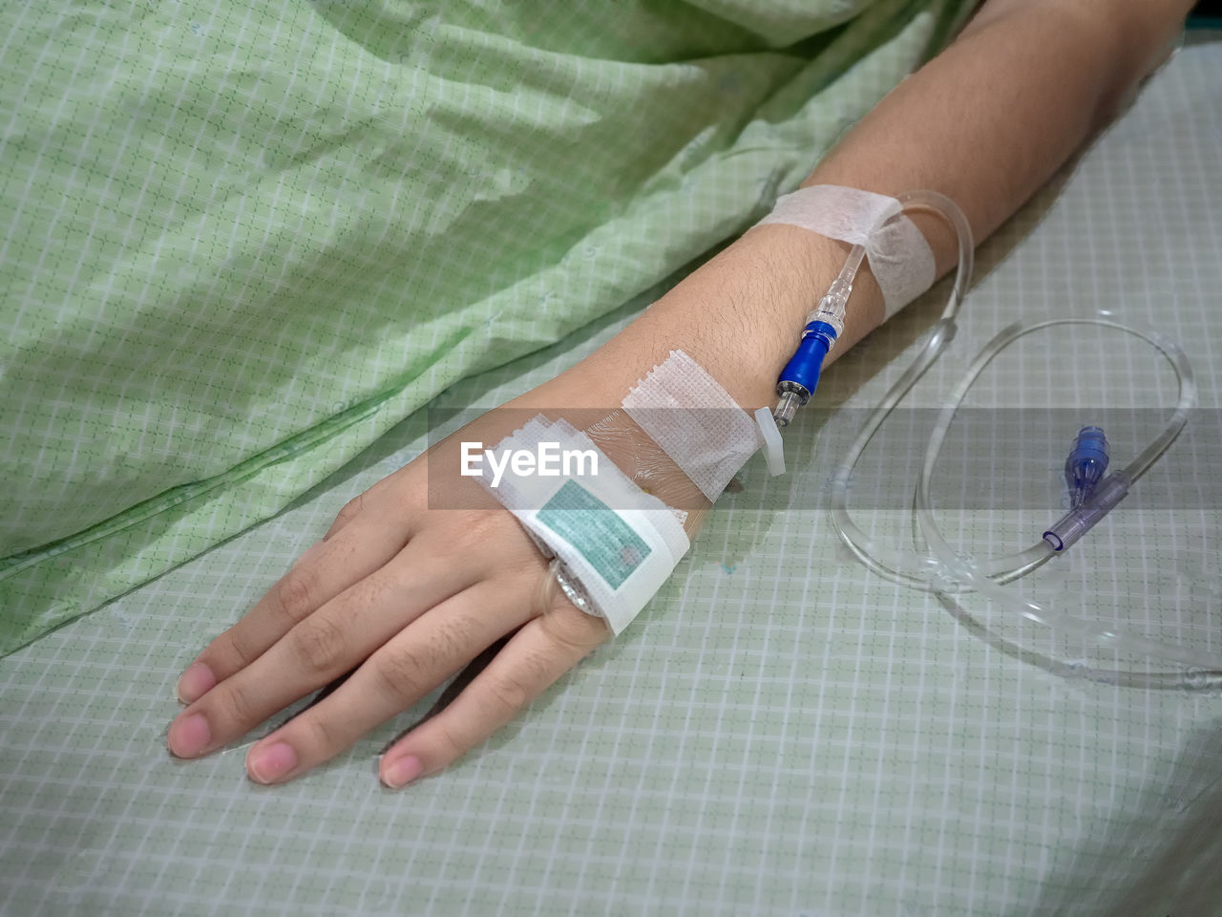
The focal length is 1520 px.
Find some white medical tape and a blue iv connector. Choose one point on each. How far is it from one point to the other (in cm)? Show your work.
White medical tape: pixel (590, 520), depth ~ 44.1 cm
Blue iv connector: pixel (1086, 489), depth ~ 47.0 cm
Gap in the image plane ~ 15.3 cm
Depth gap = 47.0 - 44.1 = 2.9 cm
Total distance = sqrt(gap in the image plane**2 + depth gap**2) = sqrt(15.3**2 + 2.9**2) = 15.6 cm
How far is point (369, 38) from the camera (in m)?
0.475
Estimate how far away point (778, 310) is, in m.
0.486
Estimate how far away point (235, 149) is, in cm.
45.3
